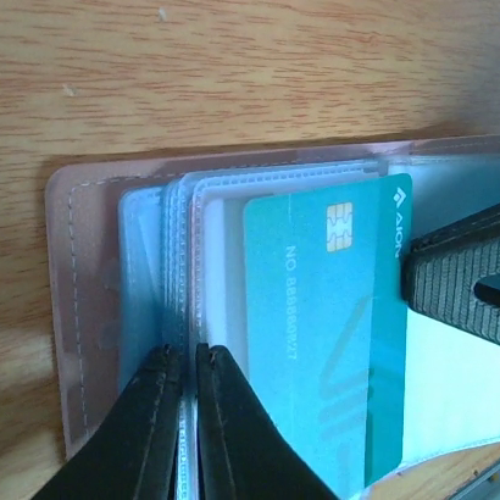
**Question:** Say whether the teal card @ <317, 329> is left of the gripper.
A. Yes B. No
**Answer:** B

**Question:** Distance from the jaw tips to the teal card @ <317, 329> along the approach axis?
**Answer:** 17 mm

